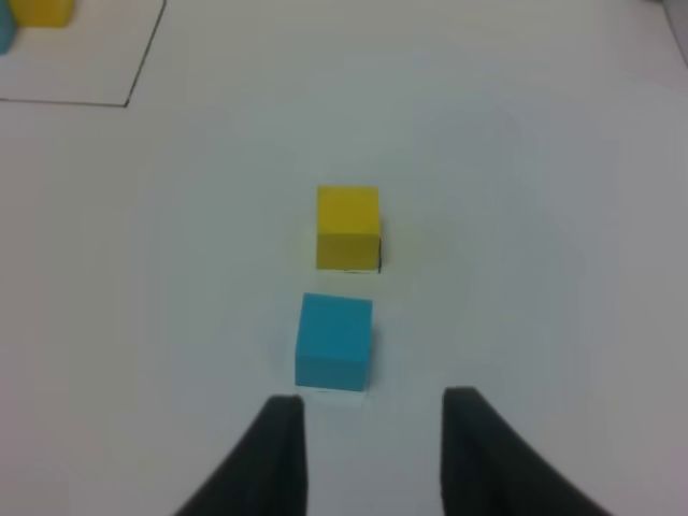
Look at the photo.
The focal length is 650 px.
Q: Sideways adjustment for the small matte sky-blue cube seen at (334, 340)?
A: Left: 0.2 centimeters
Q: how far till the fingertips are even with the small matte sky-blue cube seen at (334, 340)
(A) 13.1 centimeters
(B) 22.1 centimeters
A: B
